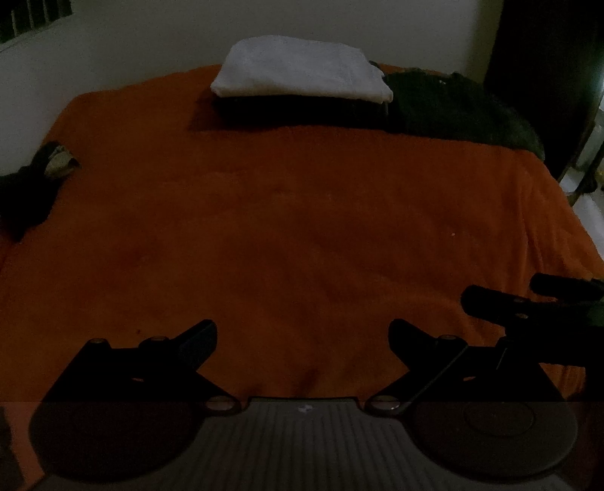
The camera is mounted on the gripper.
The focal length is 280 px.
Question: Figure out whether the folded white garment @ x=302, y=70 or the spot at x=153, y=265 is nearer the camera.
Answer: the spot at x=153, y=265

Question: Straight-line distance, the folded white garment @ x=302, y=70 to the orange blanket @ x=302, y=233?
Answer: 0.327 m

Question: What is the distance between the camera and the orange blanket @ x=302, y=233?
Answer: 0.360 m

Question: Tell me the distance from the viewpoint to the spot at x=202, y=102.
Answer: 0.570 m

Question: Which is more close to camera, the spot at x=261, y=214 or the spot at x=232, y=274?
Answer: the spot at x=232, y=274

Question: Say how far the spot at x=202, y=102 is from the spot at x=153, y=265.
Answer: 0.453 m

